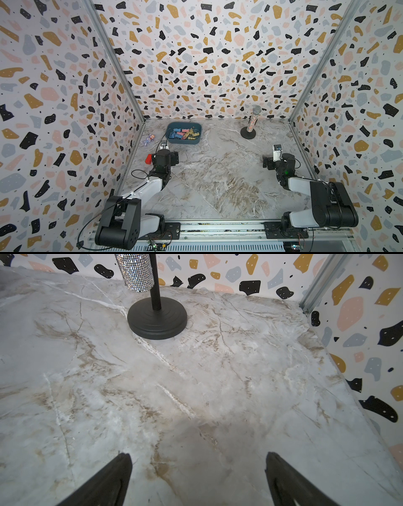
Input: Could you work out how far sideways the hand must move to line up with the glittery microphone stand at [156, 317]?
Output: left: 0.078 meters
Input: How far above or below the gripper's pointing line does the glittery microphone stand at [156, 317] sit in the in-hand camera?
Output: up: 0.067 meters
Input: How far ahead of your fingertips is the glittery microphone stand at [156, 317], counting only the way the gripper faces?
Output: 0.210 meters
